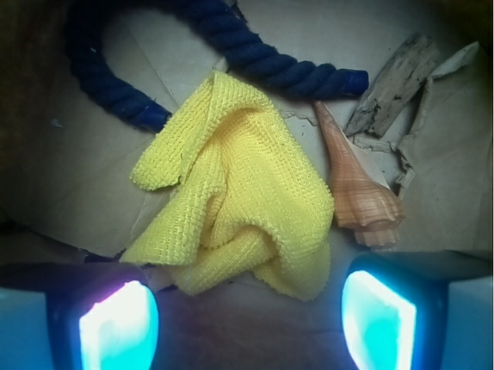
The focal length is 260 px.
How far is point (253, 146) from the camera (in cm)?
11.1
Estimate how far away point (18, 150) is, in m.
0.122
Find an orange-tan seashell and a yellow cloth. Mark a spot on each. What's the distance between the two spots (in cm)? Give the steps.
Orange-tan seashell: pixel (367, 208), depth ≈ 10.0 cm
Yellow cloth: pixel (251, 207), depth ≈ 9.1 cm
Offset across the image ≈ 4.7 cm
Depth offset = 10.0 − 9.1 = 0.9 cm
Distance = √(offset across the image² + depth offset²) = √(4.7² + 0.9²) = 4.8 cm
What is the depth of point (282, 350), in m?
0.122
